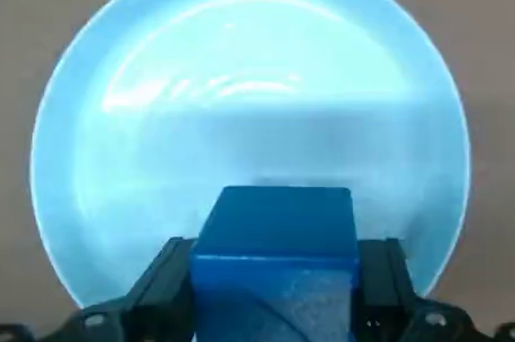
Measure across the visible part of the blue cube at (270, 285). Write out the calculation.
Real size ≈ 4.4 cm
Edges: (193, 285), (354, 285)
Apparent size = 354 − 193 = 161 px
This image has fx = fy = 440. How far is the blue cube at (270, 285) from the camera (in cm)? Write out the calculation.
Depth = focal length × real size / apparent size = 440 × 4.4 / 161 = 12.0 cm
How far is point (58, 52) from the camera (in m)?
0.196
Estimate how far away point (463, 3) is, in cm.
21.7
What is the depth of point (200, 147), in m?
0.200
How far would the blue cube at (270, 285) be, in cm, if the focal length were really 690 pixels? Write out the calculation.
Depth = focal length × real size / apparent size = 690 × 4.4 / 161 = 18.9 cm
